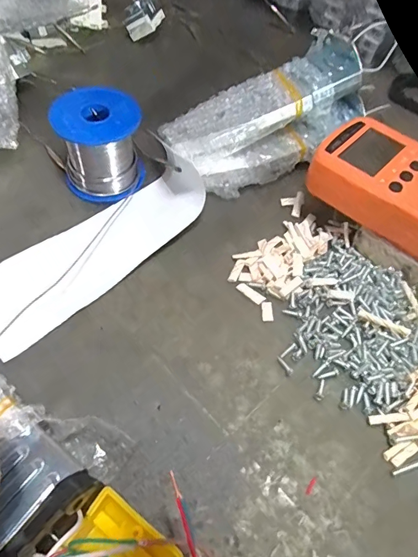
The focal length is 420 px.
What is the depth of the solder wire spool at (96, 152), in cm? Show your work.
Edges: (96, 86), (96, 203)
Physical span ≈ 8.9 cm
Span in the image = 203 - 86 = 117 px
Distance = focal length × physical span / span in the image = 420 × 8.9 / 117 = 31.9 cm
